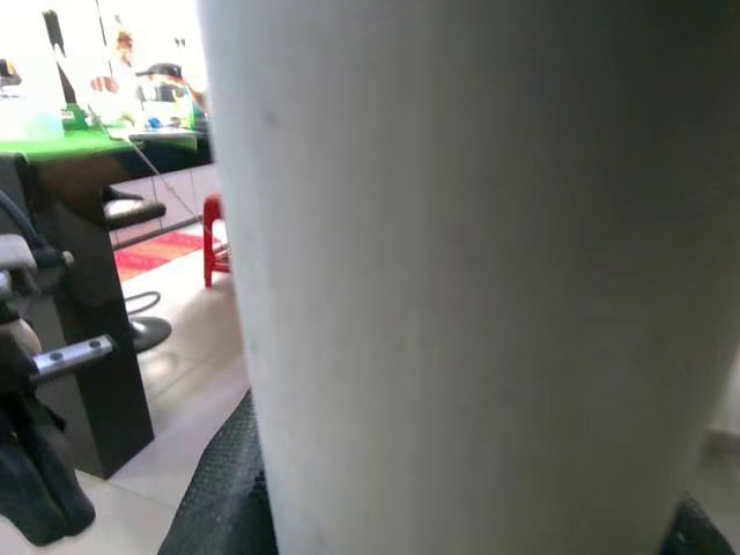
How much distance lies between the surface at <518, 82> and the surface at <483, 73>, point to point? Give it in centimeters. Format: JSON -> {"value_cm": 0.3}
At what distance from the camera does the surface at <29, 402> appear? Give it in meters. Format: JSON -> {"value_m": 0.234}
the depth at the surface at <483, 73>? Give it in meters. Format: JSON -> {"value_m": 0.043}
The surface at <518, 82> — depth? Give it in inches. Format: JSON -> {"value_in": 1.7}
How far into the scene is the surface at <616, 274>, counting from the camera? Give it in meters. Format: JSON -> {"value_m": 0.048}
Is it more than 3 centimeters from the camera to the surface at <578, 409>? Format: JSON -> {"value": true}
